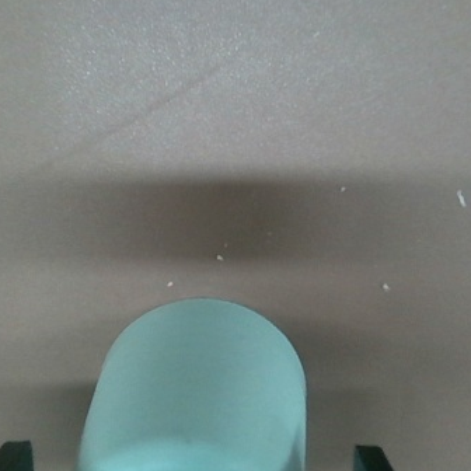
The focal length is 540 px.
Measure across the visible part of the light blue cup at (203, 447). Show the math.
True span ≈ 6.1 cm
Edge pixels: (82, 447), (303, 447)
Apparent span = 303 - 82 = 221 px
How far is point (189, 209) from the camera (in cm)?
18.6
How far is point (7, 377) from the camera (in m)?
0.201
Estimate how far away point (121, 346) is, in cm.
18.6
